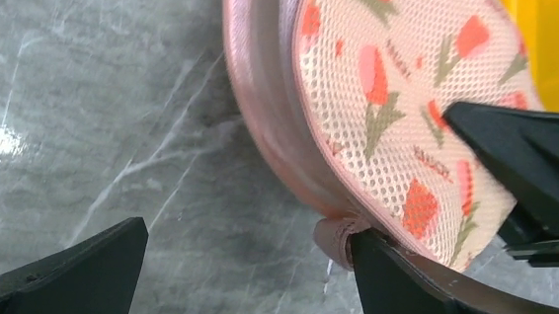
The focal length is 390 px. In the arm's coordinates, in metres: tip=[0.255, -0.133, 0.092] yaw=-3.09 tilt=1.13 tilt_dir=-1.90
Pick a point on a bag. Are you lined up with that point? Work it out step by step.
Bag: at (355, 41)
Going straight down, the gripper lands at: (161, 227)
Error right in the picture ≈ 0.018 m
Error up in the picture ≈ 0.066 m
Picture right, in the arm's axes = (cos(yaw), sin(yaw)) = (cos(-3.09), sin(-3.09)) = (-0.999, -0.052)
Picture up, in the arm's axes = (-sin(yaw), cos(yaw)) = (0.052, -0.999)
Move = error right × picture right + error up × picture up = 0.018 × (-0.999, -0.052) + 0.066 × (0.052, -0.999) = (-0.015, -0.067) m
Target = tip + move = (0.255, -0.133) + (-0.015, -0.067) = (0.240, -0.200) m
Length of the move = √((-0.015)² + (-0.067)²) = 0.069 m
Lined up (within 0.02 m)? 0.069 ≥ 0.02, so no
